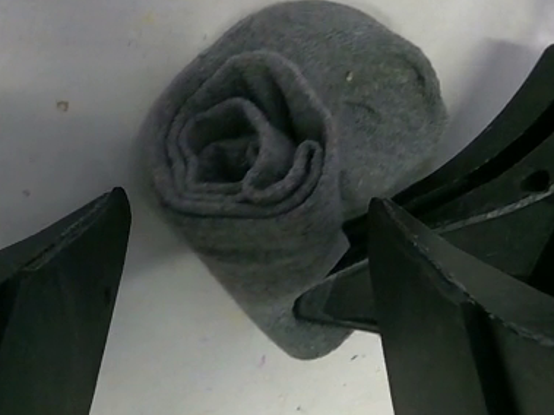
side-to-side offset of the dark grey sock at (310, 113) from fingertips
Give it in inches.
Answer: 0.7 to the right
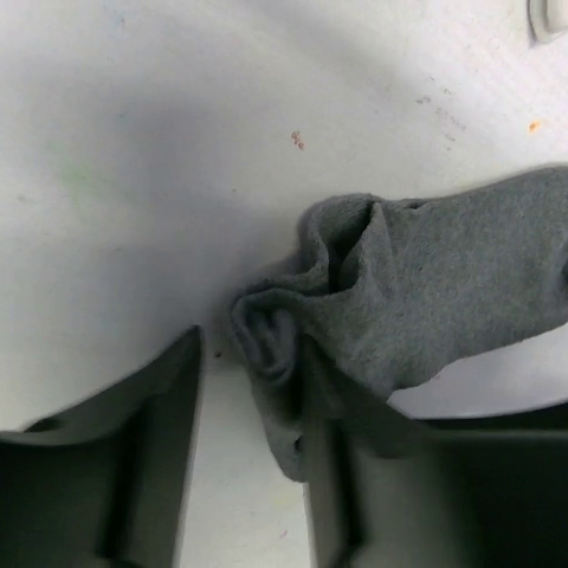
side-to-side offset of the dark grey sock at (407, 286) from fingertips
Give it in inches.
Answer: 2.4 to the right
